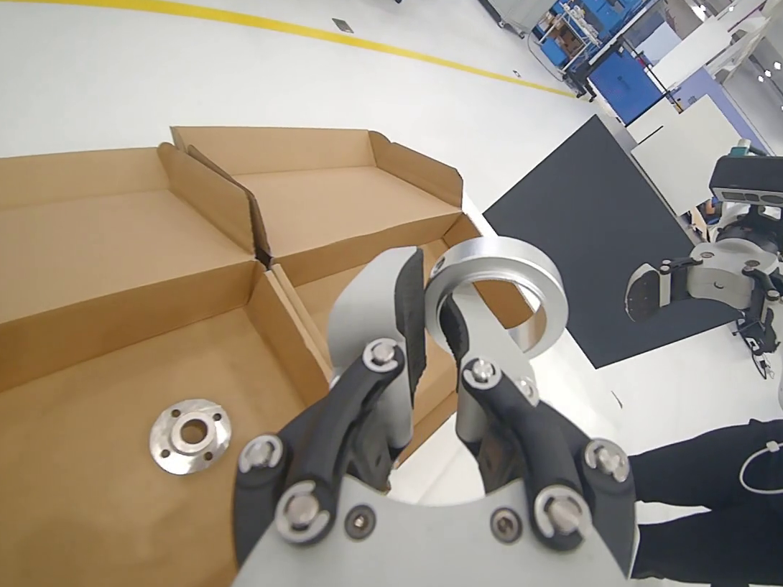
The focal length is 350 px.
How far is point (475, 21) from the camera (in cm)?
442.3
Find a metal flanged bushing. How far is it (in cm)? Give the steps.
Pixel: (190, 435)
Edge pixels: (165, 411), (214, 461)
Span in the image = sqrt((214 - 165)^2 + (461 - 411)^2) = 70 px
Actual span ≈ 5.5 cm
Distance from the camera = focal length * actual span / span in the image = 350 * 5.5 / 70 = 27.5 cm
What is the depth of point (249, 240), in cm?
30.2
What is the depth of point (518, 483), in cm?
6.7
